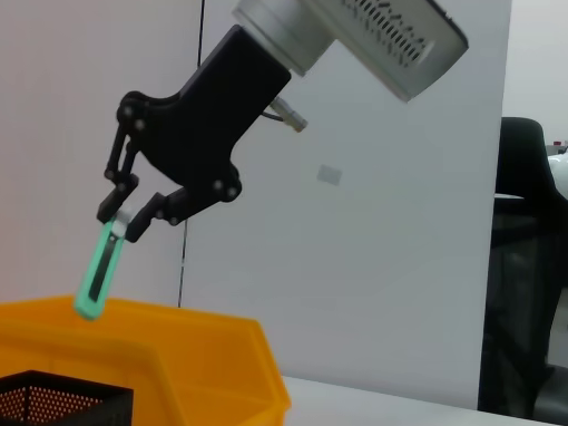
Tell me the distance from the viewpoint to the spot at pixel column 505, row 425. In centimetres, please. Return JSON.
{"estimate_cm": 72.6}
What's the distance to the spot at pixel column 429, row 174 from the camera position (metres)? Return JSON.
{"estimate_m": 0.826}
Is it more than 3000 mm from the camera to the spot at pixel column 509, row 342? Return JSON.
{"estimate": false}
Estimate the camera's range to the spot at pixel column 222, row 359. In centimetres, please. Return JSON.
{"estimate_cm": 54.4}
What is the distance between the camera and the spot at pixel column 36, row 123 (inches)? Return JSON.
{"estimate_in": 25.9}
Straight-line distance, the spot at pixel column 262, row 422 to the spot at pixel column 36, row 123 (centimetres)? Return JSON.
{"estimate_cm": 36.5}
